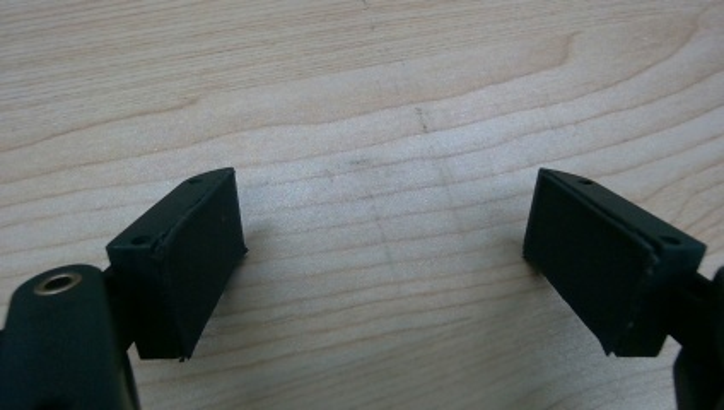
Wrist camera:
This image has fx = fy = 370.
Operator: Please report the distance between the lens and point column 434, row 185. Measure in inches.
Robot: approx. 4.6 in
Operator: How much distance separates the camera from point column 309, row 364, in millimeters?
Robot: approx. 95 mm
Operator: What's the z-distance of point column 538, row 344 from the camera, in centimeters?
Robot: approx. 9.9 cm
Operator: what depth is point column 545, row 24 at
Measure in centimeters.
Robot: approx. 14.4 cm
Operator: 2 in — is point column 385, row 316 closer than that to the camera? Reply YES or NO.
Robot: NO
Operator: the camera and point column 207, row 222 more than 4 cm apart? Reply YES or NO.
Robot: YES
